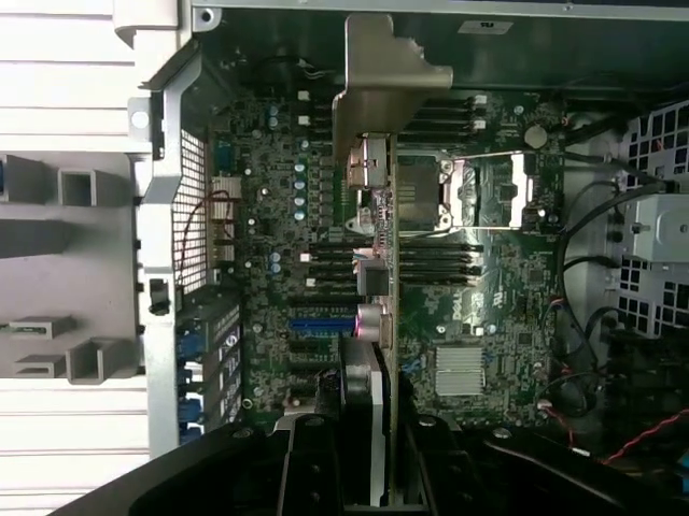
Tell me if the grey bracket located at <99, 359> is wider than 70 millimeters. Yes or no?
no
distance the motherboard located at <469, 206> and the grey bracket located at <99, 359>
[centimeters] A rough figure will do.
I'd say 34 centimeters.
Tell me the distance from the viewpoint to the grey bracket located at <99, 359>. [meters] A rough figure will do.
0.35 meters.
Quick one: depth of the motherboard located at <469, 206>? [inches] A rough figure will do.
Close to 15 inches.
